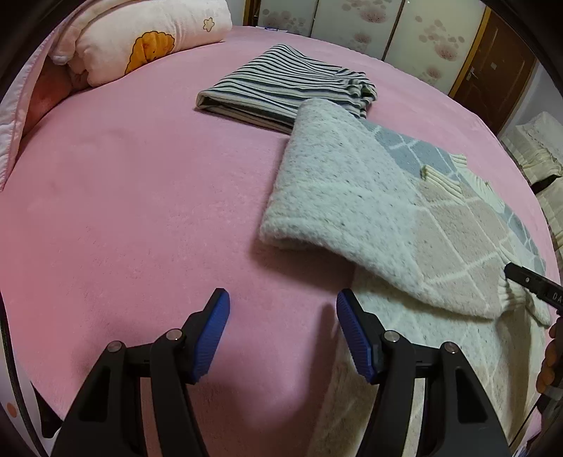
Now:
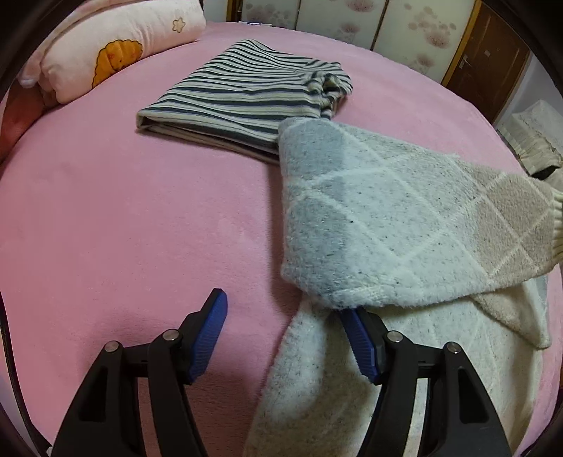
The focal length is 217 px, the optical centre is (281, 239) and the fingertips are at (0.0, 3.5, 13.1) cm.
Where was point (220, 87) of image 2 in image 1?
[272, 82]
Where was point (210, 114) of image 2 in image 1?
[271, 102]
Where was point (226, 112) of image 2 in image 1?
[283, 103]
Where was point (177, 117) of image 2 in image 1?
[241, 100]
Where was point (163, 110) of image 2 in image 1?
[226, 93]
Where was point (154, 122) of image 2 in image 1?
[216, 102]
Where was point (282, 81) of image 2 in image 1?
[325, 84]
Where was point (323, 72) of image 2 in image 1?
[357, 80]
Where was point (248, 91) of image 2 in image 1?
[299, 88]
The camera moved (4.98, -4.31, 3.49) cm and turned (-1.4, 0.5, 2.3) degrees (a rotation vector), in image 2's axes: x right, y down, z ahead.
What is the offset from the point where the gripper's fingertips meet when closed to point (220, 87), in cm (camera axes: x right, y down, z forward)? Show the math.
Match in image 1: (272, 82)
Lens distortion: too large to triangulate
Estimated depth ≈ 20.2 cm
Right of the camera ≈ -7.1 cm
Down from the camera ≈ -17.8 cm
From the fingertips = (right, down, depth) − fingertips = (-7.1, -17.8, 20.2) − (0.0, 3.5, 13.1) = (-7.1, -21.3, 7.1) cm
Between the fingers? no
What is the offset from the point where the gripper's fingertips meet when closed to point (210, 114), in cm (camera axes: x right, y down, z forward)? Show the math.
Match in image 1: (271, 102)
Lens distortion: too large to triangulate
Estimated depth ≈ 17.9 cm
Right of the camera ≈ -6.9 cm
Down from the camera ≈ -12.2 cm
From the fingertips = (right, down, depth) − fingertips = (-6.9, -12.2, 17.9) − (0.0, 3.5, 13.1) = (-6.9, -15.7, 4.8) cm
Between the fingers? no
